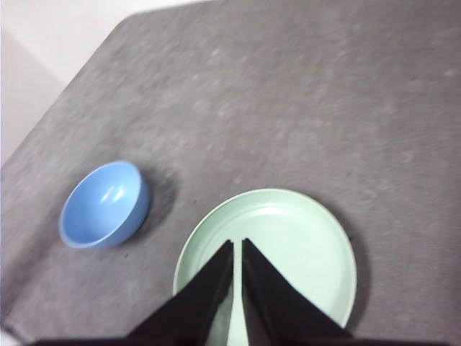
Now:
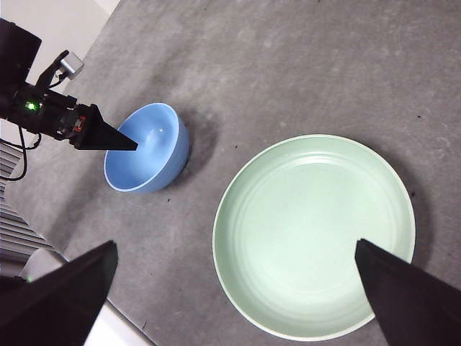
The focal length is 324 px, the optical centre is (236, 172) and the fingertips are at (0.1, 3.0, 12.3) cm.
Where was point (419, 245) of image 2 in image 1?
[360, 283]
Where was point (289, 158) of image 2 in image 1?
[245, 210]
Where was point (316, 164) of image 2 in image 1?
[269, 215]
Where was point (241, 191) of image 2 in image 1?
[201, 242]
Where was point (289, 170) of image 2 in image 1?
[246, 220]
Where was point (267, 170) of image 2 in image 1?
[225, 221]
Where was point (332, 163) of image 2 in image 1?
[283, 213]
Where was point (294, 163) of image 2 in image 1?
[250, 215]
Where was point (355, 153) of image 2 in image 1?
[302, 204]
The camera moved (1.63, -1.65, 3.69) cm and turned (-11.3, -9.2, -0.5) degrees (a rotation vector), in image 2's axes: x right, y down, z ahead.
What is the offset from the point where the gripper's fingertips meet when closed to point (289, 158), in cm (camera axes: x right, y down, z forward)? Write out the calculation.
Same point in image 1: (245, 210)
Lens distortion: small
Corrected for the turn = (245, 210) rotated by (11.3, 9.2, 0.5) degrees = (298, 146)
Shift in y = 146 - 158 = -12 px
Pixels from centre = 146 - 172 = -26 px
Depth = (focal length * move down - pixels from centre * move ahead) / shift = (324 * (-1.65) - (-26) * 3.69) / (-12) = (-534.6 - (-95.94)) / (-12) = -438.66 / (-12) = 36.6 cm
Right of the camera = (x - centre x) * depth / focal length = (289 - 236) * 36.6 / 324 = 6.0 cm
Down from the camera = (y - centre y) * depth / focal length = (158 - 172) * 36.6 / 324 = -1.6 cm
From the fingertips = (right, down, depth) - fingertips = (6.0, -1.6, 36.6) - (0.1, 3.0, 12.3) = (5.9, -4.6, 24.3) cm
Between the fingers? no
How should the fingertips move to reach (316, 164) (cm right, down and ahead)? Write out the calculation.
Same point in image 1: (269, 215)
Lens distortion: small, but the parallax is too slight for a reliable depth
Estimated depth ~ 35.4 cm
Right of the camera = (x - centre x) * depth / focal length = (316 - 236) * 35.4 / 324 = 8.7 cm
Down from the camera = (y - centre y) * depth / focal length = (164 - 172) * 35.4 / 324 = -0.9 cm
From the fingertips = (right, down, depth) - fingertips = (8.7, -0.9, 35.4) - (0.1, 3.0, 12.3) = (8.6, -3.9, 23.1) cm
Between the fingers? no
